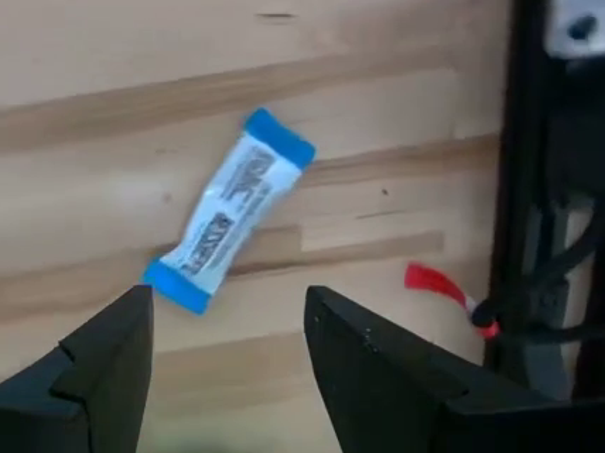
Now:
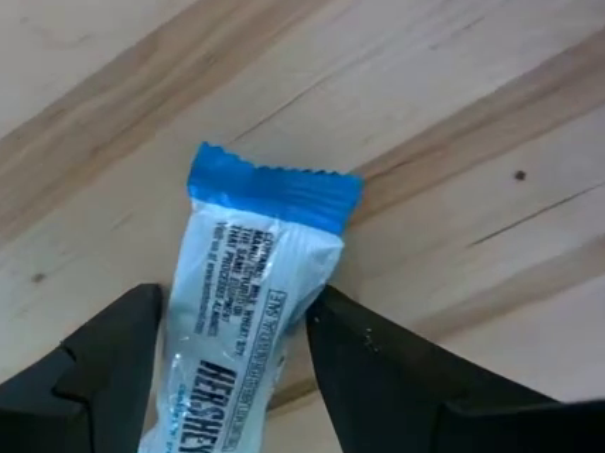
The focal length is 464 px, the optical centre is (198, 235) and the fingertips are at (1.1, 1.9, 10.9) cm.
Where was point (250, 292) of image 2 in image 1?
[256, 181]
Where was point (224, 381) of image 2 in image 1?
[225, 226]
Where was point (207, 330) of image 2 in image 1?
[226, 196]
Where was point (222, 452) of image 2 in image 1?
[206, 269]
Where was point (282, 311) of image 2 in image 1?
[267, 193]
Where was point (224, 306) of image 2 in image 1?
[240, 185]
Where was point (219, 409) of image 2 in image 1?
[216, 242]
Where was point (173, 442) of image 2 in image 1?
[187, 252]
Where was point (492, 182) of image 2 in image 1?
[373, 190]
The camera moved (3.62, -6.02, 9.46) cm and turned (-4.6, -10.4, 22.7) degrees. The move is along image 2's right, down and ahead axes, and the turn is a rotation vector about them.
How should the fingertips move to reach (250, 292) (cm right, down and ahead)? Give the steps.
In image 1: (256, 181)
Lens distortion: small
Without the rotation = (256, 181) rotated by (4.6, 10.4, -22.7) degrees = (309, 105)
Parallax in y = 105 - 292 = -187 px
Pixels from centre = 105 - 235 = -130 px
Depth = (focal length × move down - pixels from centre × move ahead) / parallax = (464 × (-6.02) - (-130) × 9.46) / (-187) = (-2793.28 - (-1229.8)) / (-187) = -1563.48 / (-187) = 8.4 cm
Right of the camera = (x - centre x) × depth / focal length = (250 - 198) × 8.4 / 464 = 0.9 cm
Down from the camera = (y - centre y) × depth / focal length = (292 - 235) × 8.4 / 464 = 1.0 cm
Offset = (right, down, depth) - fingertips = (0.9, 1.0, 8.4) - (1.1, 1.9, 10.9) = (-0.2, -0.9, -2.5) cm
Between the fingers? maybe
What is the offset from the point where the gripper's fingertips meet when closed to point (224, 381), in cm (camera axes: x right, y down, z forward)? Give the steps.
In image 1: (225, 226)
Lens distortion: small
Without the rotation = (225, 226) rotated by (4.6, 10.4, -22.7) degrees = (296, 162)
Parallax in y = 162 - 381 = -219 px
Pixels from centre = 162 - 235 = -73 px
Depth = (focal length × move down - pixels from centre × move ahead) / parallax = (464 × (-6.02) - (-73) × 9.46) / (-219) = (-2793.28 - (-690.58)) / (-219) = -2102.7 / (-219) = 9.6 cm
Right of the camera = (x - centre x) × depth / focal length = (224 - 198) × 9.6 / 464 = 0.5 cm
Down from the camera = (y - centre y) × depth / focal length = (381 - 235) × 9.6 / 464 = 3.0 cm
Offset = (right, down, depth) - fingertips = (0.5, 3.0, 9.6) - (1.1, 1.9, 10.9) = (-0.6, 1.1, -1.3) cm
Between the fingers? yes
